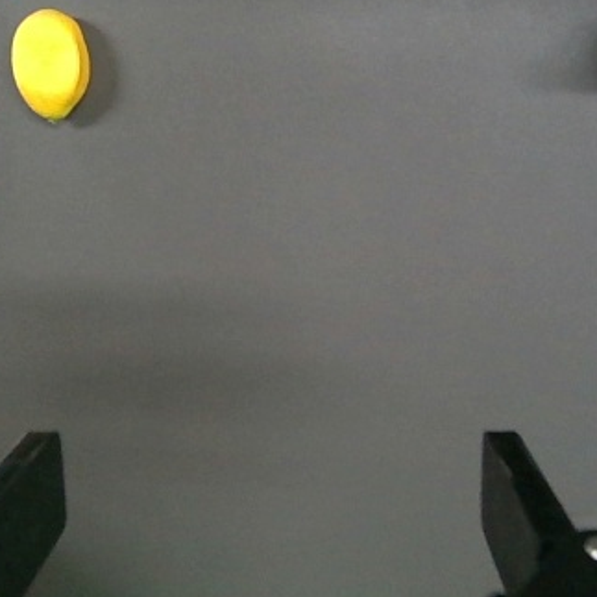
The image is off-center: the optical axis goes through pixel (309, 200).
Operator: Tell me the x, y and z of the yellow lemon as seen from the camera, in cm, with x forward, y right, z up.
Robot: (54.7, -19.8, 10.4)
